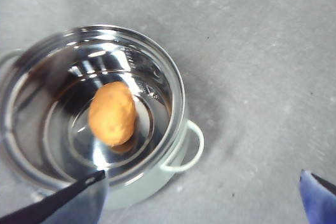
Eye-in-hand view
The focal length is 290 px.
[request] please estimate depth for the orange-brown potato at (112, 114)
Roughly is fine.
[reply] 15 in
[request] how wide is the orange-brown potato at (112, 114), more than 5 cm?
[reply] yes
